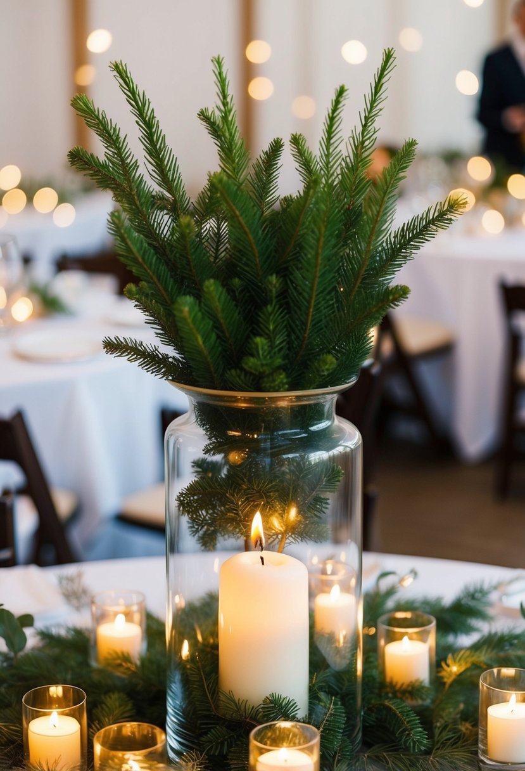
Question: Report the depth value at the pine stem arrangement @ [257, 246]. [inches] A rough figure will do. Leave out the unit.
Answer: 55

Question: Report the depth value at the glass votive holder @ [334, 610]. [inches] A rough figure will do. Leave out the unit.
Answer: 60

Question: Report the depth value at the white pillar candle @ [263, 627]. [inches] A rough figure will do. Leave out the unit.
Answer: 56

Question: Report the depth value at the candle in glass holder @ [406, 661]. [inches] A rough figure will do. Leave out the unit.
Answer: 63

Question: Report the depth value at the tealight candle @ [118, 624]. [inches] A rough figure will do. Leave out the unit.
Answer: 67

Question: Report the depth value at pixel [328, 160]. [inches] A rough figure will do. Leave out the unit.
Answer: 57

